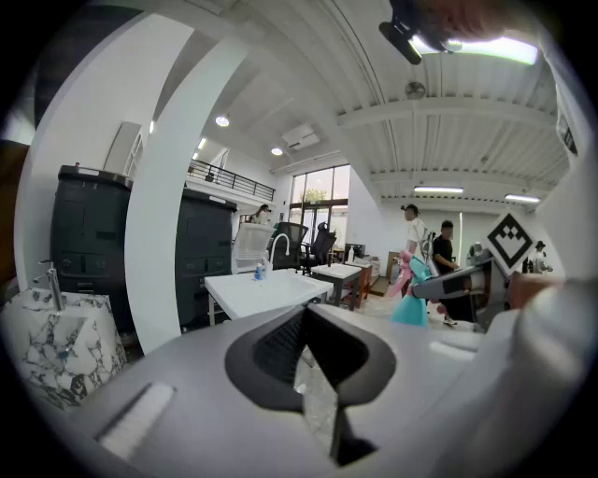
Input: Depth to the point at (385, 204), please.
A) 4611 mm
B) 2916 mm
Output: A
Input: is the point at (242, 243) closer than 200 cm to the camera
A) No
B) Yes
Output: B
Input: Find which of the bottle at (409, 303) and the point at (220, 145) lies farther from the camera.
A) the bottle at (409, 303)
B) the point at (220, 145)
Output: B
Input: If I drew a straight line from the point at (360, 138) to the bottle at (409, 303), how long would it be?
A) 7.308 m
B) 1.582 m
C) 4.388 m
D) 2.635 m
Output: D
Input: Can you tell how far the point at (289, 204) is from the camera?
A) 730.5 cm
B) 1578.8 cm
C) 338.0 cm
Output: A
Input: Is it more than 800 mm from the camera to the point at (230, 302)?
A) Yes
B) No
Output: B
